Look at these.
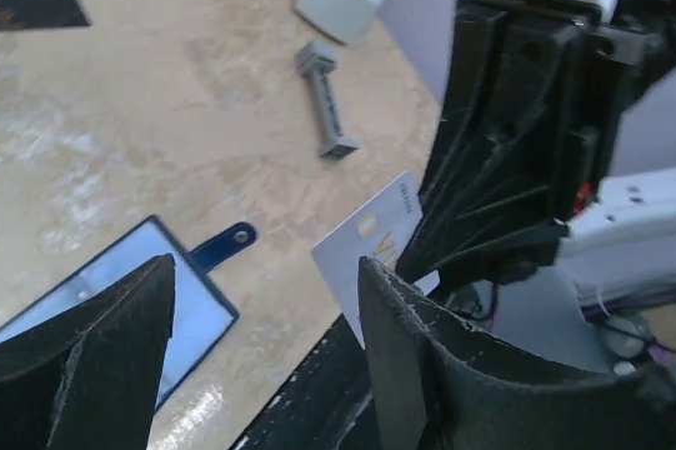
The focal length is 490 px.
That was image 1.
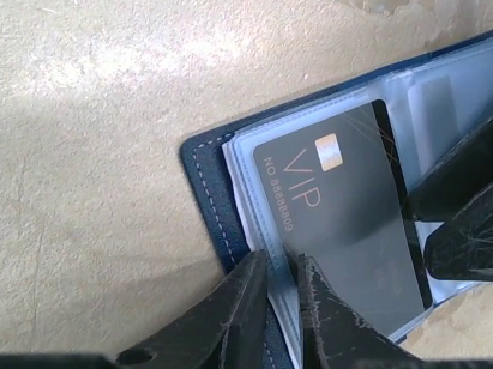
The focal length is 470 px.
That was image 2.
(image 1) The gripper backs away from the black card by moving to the right.
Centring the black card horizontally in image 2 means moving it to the left.
